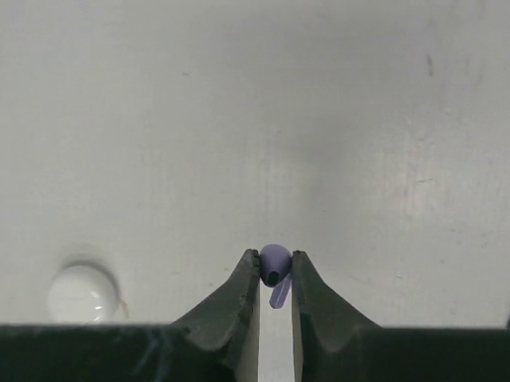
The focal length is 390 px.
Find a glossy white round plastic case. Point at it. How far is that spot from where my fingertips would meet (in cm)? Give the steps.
Where the fingertips would meet: pixel (277, 258), depth ~ 14.9 cm
Glossy white round plastic case: pixel (83, 293), depth ~ 26.8 cm
Ahead = object depth - fingertip depth = 26.8 - 14.9 = 11.9 cm
Right of the fingertips ~ -13.7 cm
Down from the fingertips ~ 3.9 cm
Distance = sqrt(ahead**2 + right**2 + down**2) = sqrt(11.9**2 + (-13.7)**2 + 3.9**2) = 18.6 cm
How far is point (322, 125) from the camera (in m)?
0.242
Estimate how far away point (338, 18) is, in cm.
22.9
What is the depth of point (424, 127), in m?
0.235
